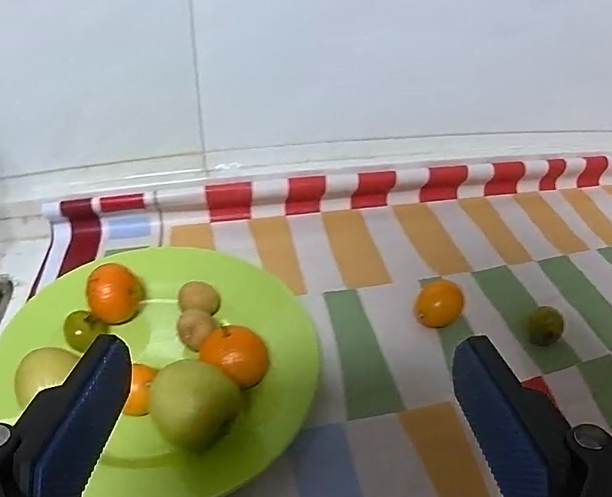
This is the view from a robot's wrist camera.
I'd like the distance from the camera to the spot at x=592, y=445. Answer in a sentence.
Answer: Looking through the camera, the spot at x=592, y=445 is about 6.9 cm away.
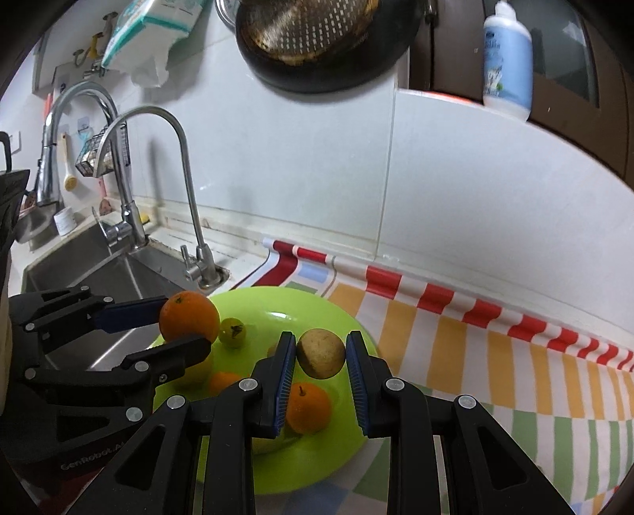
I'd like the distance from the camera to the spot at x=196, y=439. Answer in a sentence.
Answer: Looking through the camera, the spot at x=196, y=439 is about 6.1 cm away.
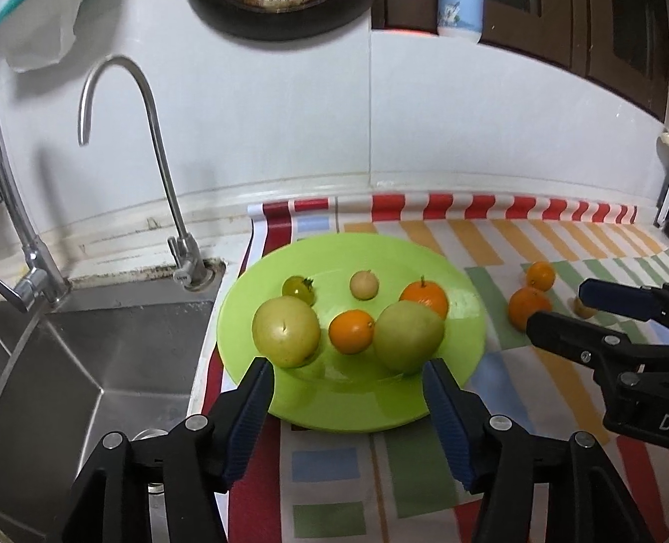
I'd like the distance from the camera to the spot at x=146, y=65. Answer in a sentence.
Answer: Looking through the camera, the spot at x=146, y=65 is about 25.8 cm away.
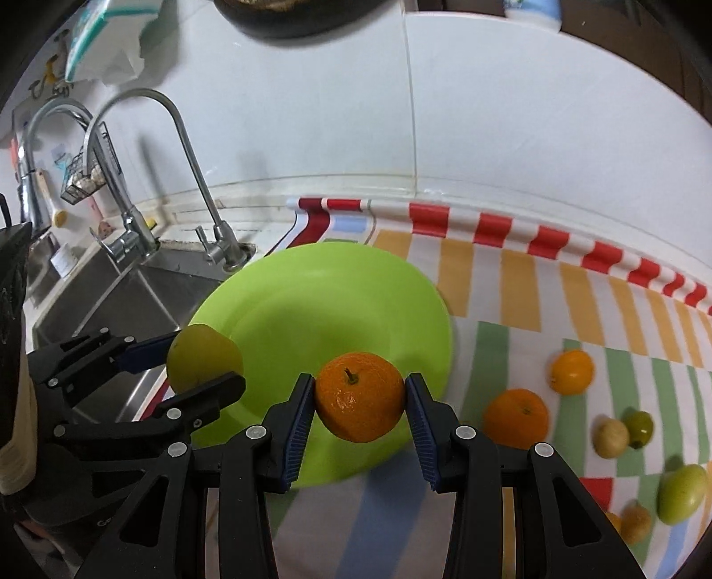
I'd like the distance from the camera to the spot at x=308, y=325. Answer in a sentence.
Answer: Looking through the camera, the spot at x=308, y=325 is about 22.2 cm away.
